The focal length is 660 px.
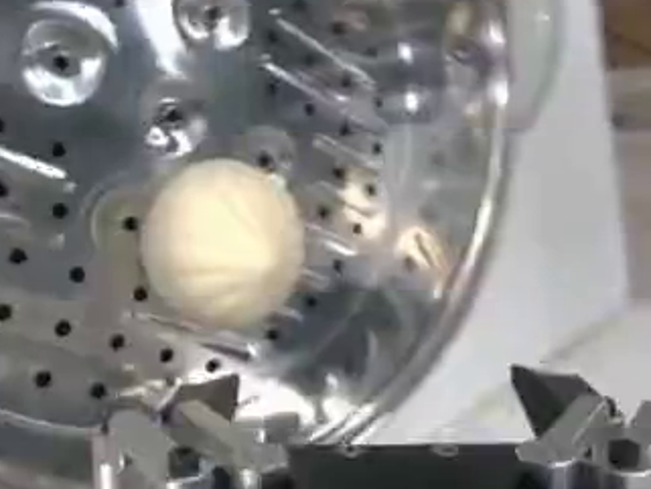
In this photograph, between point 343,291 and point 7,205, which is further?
point 343,291

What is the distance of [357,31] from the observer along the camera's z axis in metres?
0.349

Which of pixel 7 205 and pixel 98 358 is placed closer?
pixel 7 205

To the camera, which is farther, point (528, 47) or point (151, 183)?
point (528, 47)

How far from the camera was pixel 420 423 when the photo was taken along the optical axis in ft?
1.978

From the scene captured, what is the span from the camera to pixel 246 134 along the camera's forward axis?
32.2 cm

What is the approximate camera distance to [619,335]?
27.90 inches

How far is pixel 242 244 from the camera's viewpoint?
273 mm

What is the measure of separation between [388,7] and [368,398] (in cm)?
20.6

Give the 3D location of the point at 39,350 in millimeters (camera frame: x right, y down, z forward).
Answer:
(-120, 44, 283)

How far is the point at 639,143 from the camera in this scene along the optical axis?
4.582ft

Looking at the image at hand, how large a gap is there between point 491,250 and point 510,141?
2.11 inches

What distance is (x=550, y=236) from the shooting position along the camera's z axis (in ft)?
2.224

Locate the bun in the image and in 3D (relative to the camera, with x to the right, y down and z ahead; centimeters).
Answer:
(220, 242), at (-4.3, -0.1, 27.3)

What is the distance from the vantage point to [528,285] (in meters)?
0.666

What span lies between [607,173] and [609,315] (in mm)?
164

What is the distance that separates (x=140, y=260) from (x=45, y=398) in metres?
0.070

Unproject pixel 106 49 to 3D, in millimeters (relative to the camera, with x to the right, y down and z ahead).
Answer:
(-92, -82, 281)
